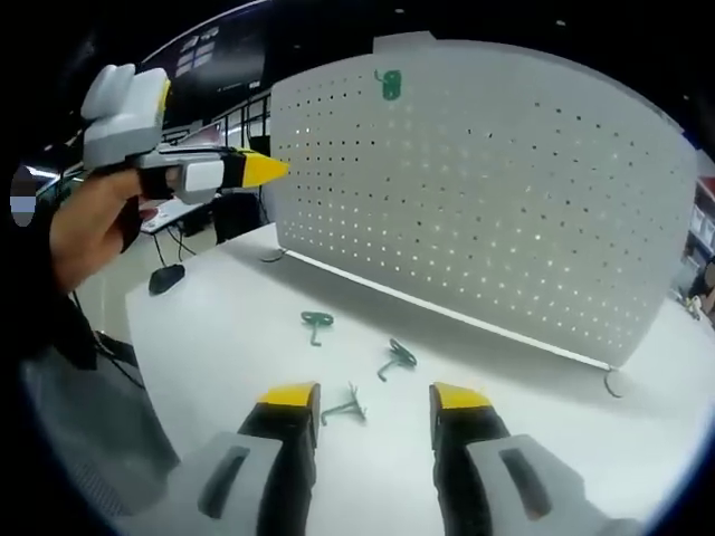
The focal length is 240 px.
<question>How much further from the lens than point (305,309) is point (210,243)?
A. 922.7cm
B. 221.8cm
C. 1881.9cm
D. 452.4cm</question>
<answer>B. 221.8cm</answer>
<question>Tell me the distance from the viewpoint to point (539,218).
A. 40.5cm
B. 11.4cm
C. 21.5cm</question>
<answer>C. 21.5cm</answer>
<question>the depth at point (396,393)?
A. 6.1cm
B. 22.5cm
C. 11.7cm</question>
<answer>B. 22.5cm</answer>
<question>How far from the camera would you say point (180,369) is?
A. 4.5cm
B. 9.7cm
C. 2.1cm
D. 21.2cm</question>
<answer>D. 21.2cm</answer>
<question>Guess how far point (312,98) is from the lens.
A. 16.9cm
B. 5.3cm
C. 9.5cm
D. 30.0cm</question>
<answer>D. 30.0cm</answer>
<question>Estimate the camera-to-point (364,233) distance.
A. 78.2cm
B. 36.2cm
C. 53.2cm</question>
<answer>B. 36.2cm</answer>
